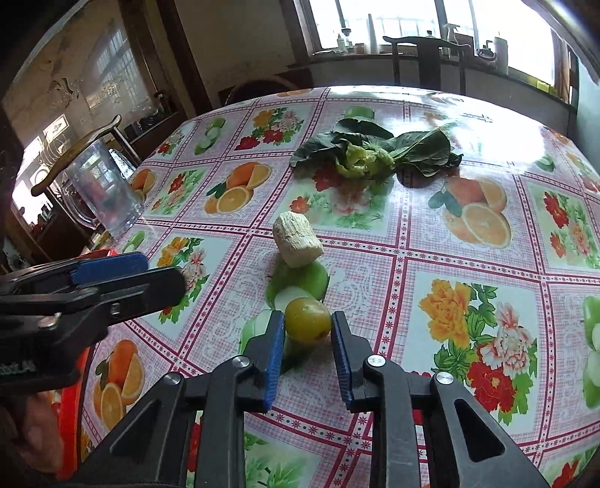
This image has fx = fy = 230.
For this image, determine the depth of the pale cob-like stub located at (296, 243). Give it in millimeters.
Roughly 146 millimeters
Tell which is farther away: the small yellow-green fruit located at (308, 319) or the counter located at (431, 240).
The counter
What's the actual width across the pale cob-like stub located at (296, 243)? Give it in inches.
Roughly 1.0 inches
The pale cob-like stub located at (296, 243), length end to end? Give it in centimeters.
Roughly 4.1 centimeters
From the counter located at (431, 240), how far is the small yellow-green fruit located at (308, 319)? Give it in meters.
Roughly 0.106 meters
